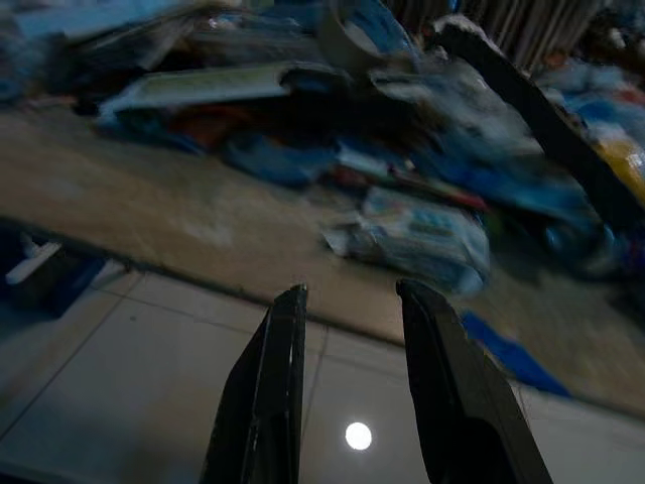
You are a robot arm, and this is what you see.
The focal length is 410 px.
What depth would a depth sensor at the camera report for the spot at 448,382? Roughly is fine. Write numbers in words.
seventy-two millimetres
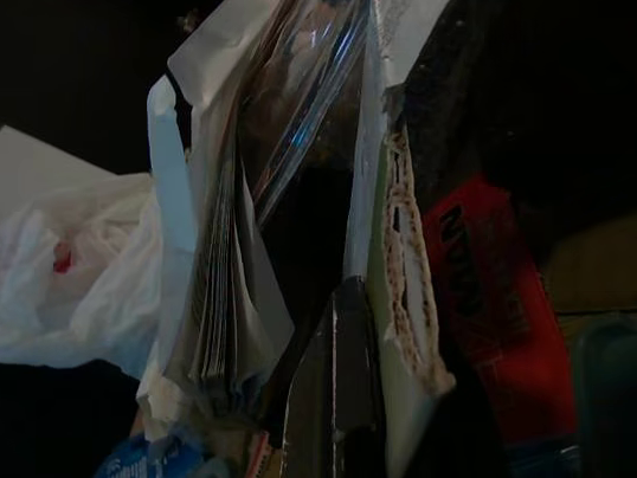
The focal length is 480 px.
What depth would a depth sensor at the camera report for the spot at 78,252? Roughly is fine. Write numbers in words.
eight hundred twenty millimetres
